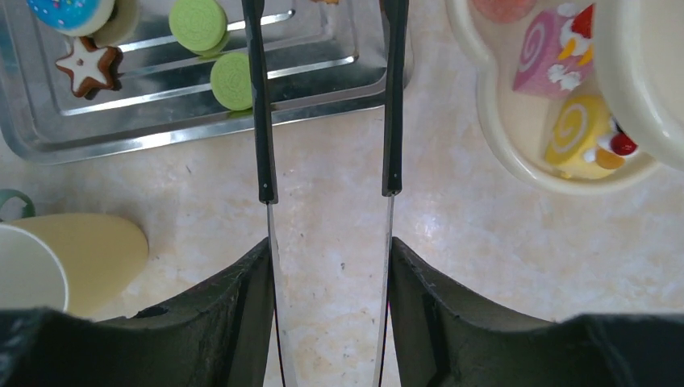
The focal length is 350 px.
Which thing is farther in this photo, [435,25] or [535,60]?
[435,25]

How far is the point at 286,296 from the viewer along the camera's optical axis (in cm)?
30.8

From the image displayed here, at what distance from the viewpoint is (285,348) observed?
0.313m

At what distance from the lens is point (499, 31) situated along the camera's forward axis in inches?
10.85

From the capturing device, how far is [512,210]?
29.3 centimetres

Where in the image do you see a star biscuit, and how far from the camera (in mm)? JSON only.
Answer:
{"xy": [87, 66], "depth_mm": 284}

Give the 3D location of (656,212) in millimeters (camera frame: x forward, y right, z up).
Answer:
(288, 263, -14)

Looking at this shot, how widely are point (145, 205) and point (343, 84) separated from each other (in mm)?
202

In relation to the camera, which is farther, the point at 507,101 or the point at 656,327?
the point at 507,101

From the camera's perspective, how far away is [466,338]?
5.8 cm

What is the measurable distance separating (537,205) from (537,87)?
0.319 feet

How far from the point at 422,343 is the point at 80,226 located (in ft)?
0.837

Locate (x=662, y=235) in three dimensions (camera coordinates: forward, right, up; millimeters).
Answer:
(289, 269, -34)

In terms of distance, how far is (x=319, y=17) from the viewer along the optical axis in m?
0.283

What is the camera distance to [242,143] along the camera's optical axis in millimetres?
296

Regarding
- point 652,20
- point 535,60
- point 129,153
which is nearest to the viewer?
point 652,20

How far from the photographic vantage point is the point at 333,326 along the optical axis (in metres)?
0.309

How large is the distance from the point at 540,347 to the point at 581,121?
262mm
